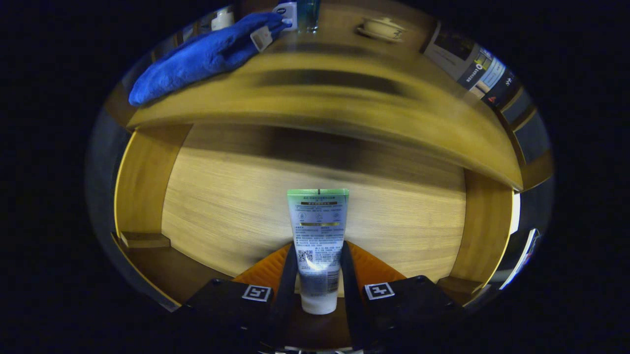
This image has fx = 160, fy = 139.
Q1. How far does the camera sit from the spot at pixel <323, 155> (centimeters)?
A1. 19.5

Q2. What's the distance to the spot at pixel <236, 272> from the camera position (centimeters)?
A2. 14.9

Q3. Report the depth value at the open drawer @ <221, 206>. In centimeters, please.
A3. 17.0

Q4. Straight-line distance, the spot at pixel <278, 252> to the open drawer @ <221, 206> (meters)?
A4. 0.103

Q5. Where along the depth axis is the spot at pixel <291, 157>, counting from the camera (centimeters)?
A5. 19.1

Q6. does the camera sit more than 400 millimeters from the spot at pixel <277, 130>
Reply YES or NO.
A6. NO.

